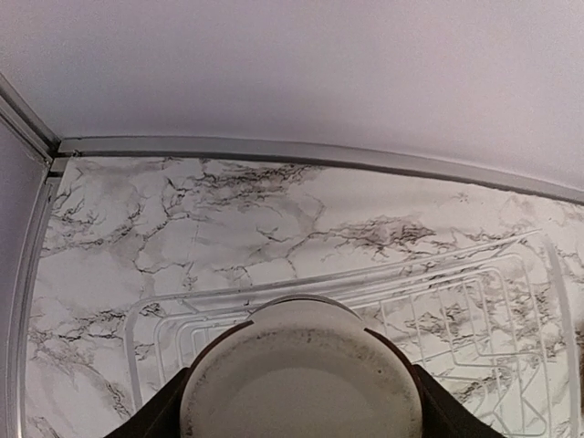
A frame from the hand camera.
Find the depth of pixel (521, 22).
Somewhere near 159 mm.

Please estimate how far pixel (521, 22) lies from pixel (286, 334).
My estimate is 270 mm.

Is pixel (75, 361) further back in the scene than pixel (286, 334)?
yes

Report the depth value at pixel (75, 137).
Around 329 mm.

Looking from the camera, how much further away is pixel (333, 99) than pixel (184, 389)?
204 mm, approximately.

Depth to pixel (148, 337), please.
It's about 251 mm away.

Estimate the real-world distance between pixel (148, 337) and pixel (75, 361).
Just about 93 mm.

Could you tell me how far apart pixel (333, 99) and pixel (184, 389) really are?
Estimated: 271 mm.

